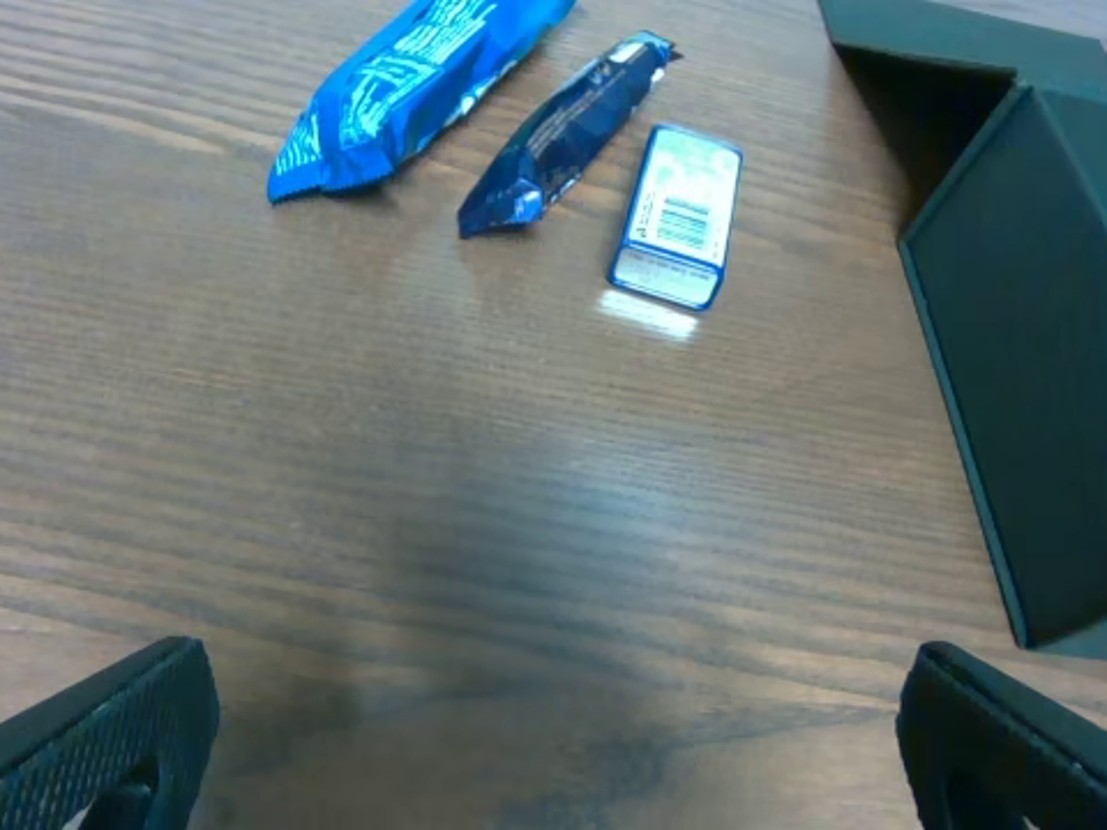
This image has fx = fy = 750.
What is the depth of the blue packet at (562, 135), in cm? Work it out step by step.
Real span ≈ 2.9 cm
Edges: (537, 110), (589, 162)
Span in pixels = √((589 - 537)² + (162 - 110)²) = 74 px
Distance from the camera = focal length · real span / span in pixels = 750 · 2.9 / 74 = 29.4 cm
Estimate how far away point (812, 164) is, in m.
0.349
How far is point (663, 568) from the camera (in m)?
0.221
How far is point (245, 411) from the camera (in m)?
0.224
